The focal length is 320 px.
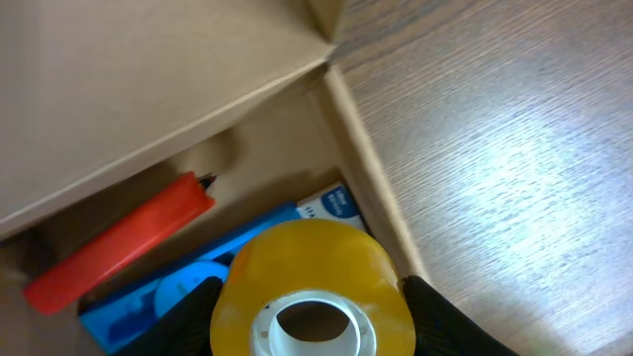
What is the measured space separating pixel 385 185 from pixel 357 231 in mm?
124

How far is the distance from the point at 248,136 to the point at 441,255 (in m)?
0.152

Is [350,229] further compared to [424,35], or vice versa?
[424,35]

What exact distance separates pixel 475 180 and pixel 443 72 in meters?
0.073

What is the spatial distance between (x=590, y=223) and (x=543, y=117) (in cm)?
9.0

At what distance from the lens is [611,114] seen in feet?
0.685

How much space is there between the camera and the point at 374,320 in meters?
0.074

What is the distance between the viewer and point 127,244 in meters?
0.163

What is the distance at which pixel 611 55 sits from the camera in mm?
200

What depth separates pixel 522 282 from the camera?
9.17 inches

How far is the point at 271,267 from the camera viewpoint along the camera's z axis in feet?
0.243

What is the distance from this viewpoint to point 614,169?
218mm

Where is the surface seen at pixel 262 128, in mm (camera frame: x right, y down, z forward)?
(-33, -30, 192)

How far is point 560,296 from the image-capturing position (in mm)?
239

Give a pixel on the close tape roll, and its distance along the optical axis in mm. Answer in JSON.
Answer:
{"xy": [312, 262], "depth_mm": 74}

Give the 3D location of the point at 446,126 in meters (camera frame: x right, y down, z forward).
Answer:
(0.081, -0.033, 0.201)

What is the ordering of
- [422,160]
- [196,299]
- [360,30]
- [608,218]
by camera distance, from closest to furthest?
[196,299] → [360,30] → [422,160] → [608,218]

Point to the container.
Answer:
(148, 89)

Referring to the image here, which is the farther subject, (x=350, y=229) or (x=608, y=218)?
(x=608, y=218)

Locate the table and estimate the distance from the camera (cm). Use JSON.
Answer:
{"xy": [535, 178], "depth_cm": 21.5}
